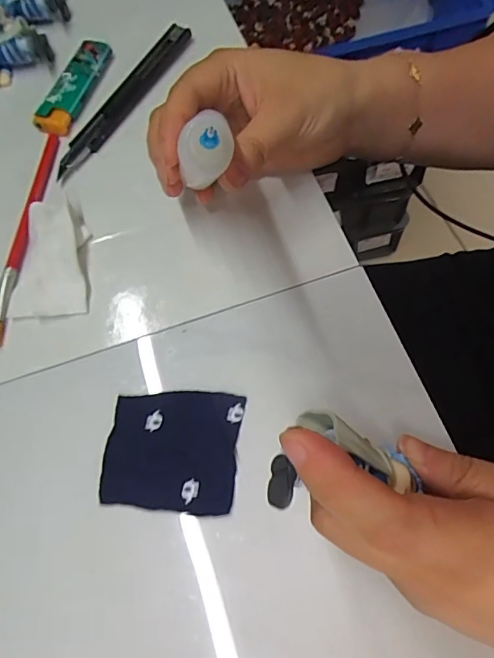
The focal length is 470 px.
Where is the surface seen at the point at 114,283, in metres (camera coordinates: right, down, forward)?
(-0.074, -0.025, 0.263)

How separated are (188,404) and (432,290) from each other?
28.4 cm

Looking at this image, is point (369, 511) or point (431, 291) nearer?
point (369, 511)

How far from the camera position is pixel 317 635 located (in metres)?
0.190

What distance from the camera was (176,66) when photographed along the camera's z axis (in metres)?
0.331

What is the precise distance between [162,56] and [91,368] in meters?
0.225

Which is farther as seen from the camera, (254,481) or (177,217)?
(177,217)

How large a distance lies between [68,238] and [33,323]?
0.050m

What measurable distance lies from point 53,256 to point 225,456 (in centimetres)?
14.2

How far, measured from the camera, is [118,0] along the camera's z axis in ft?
1.811

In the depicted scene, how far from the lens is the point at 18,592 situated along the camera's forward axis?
0.671 feet

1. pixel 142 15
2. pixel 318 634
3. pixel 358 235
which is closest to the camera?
pixel 318 634

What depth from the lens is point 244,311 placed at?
25.1cm

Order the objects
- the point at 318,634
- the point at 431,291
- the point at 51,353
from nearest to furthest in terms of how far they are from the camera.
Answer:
the point at 318,634, the point at 51,353, the point at 431,291

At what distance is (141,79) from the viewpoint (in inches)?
12.34

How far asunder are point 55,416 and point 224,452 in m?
0.086

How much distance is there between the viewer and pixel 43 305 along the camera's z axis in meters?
0.255

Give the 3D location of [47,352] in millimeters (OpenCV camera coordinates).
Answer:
(-104, 12, 247)

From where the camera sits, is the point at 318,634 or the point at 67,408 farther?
the point at 67,408

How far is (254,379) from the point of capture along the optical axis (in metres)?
0.235

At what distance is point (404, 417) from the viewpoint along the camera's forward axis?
0.739 feet

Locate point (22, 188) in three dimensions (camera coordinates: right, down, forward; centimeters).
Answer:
(-17.1, -10.7, 36.0)

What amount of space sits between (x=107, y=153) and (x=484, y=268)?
328 millimetres
